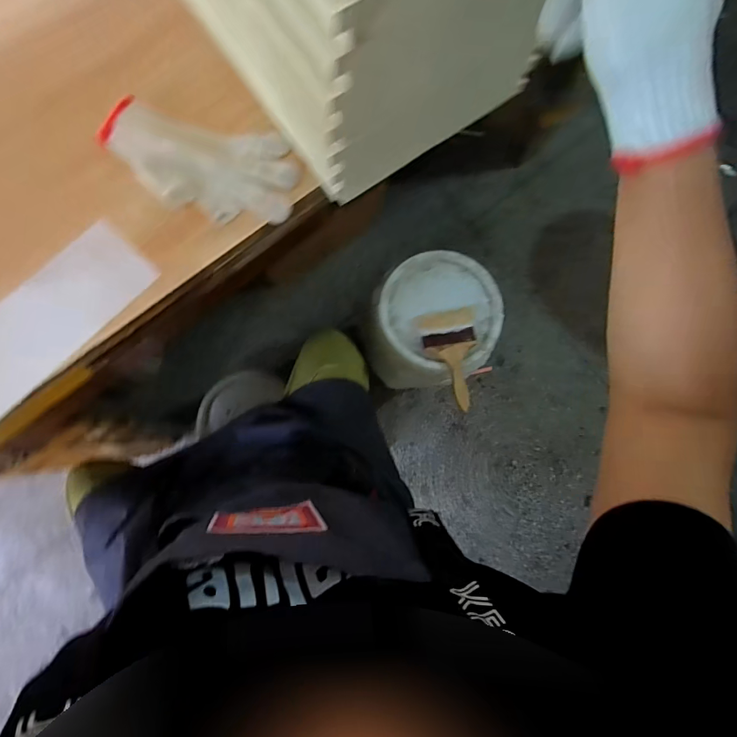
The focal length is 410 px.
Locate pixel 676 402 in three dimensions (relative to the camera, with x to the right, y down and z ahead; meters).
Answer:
(0.209, 0.023, 0.275)

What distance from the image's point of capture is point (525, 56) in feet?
1.395

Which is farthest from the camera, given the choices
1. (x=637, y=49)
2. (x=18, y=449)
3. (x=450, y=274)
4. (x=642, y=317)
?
(x=450, y=274)

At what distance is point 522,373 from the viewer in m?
1.251

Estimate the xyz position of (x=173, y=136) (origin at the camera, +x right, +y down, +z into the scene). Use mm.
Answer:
(-211, -251, 438)

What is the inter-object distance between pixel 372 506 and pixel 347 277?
3.313 ft

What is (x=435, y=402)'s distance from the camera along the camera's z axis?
1.262 meters

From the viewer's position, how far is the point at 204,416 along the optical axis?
0.999 m

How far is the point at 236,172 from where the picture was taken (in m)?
0.447

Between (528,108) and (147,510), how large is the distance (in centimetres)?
137.2

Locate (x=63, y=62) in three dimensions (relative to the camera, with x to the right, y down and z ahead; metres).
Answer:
(-0.346, -0.347, 0.461)

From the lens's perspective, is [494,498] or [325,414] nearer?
[325,414]

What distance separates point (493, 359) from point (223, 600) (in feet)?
3.809

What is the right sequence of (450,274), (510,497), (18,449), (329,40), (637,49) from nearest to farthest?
(637,49)
(329,40)
(18,449)
(450,274)
(510,497)

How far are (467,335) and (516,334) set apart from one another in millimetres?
540

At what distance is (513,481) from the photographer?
1.230 metres

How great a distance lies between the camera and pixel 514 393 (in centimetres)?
125.9

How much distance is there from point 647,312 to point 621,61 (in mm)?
159

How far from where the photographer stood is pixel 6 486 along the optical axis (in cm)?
115.0

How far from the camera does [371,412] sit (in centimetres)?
66.9

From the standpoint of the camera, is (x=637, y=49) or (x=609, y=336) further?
(x=609, y=336)

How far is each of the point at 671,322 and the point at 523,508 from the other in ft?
3.427
